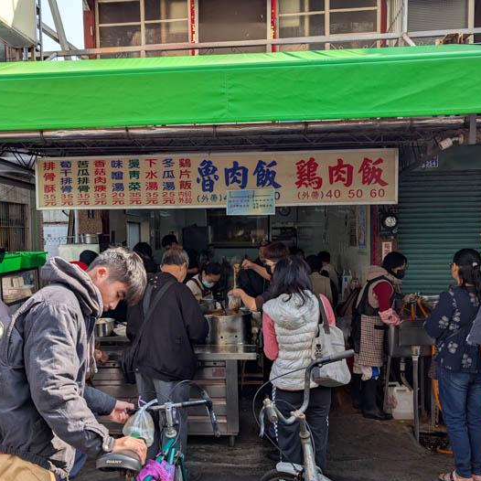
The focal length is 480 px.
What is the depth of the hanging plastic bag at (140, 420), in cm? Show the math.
Edges: (147, 403), (147, 446)
True size: about 23.0 cm
Apparent size = 446 - 403 = 43 px
Distance from the camera = focal length * true size / apparent size = 480 * 23.0 / 43 = 256.7 cm
